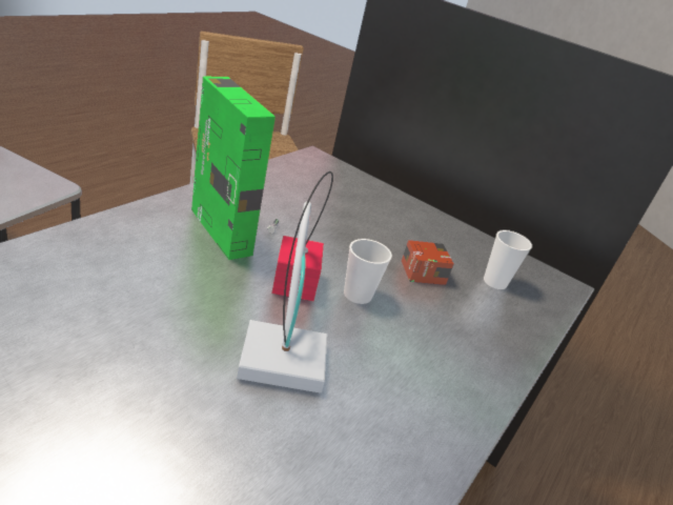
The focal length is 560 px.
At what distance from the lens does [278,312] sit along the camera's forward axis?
98.0 centimetres

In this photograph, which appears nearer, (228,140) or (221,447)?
(221,447)

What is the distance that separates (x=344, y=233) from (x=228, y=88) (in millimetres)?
408

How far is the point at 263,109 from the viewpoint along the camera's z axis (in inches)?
37.99

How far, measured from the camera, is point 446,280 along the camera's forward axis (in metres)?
1.160

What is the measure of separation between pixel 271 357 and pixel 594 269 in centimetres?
93.8

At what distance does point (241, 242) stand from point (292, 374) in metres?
0.333

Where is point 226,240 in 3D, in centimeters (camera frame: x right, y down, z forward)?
(-21.0, -2.3, 107.0)

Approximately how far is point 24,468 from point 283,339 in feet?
1.221

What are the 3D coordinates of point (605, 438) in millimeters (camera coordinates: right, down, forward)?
(967, 668, 2019)

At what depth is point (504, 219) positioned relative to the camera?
4.930 feet

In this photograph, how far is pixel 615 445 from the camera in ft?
6.561

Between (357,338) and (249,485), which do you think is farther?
(357,338)

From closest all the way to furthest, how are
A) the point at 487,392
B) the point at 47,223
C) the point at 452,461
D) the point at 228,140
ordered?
1. the point at 452,461
2. the point at 487,392
3. the point at 228,140
4. the point at 47,223

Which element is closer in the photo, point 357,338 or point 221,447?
point 221,447

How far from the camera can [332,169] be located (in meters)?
1.524

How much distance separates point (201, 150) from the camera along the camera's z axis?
1.104m

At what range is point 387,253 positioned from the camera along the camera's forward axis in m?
1.036

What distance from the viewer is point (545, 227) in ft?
4.739

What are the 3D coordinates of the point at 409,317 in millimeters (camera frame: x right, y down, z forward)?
(137, 121, 1050)

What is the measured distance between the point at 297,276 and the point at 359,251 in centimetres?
21.0

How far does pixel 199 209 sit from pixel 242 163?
0.775 feet

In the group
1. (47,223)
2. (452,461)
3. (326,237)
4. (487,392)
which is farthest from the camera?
(47,223)
